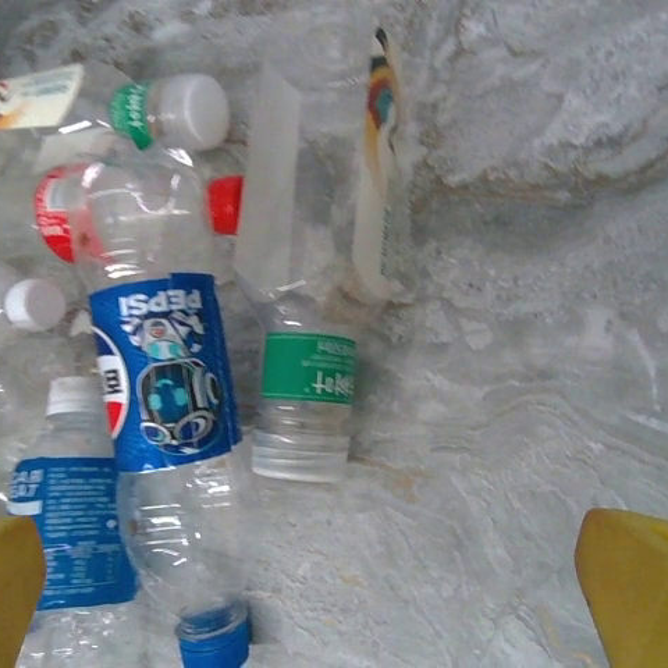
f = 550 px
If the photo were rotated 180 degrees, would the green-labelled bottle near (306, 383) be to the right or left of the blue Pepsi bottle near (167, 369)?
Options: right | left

left

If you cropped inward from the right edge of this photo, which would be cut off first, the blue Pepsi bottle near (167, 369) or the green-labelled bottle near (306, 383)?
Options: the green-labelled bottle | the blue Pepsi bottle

the green-labelled bottle

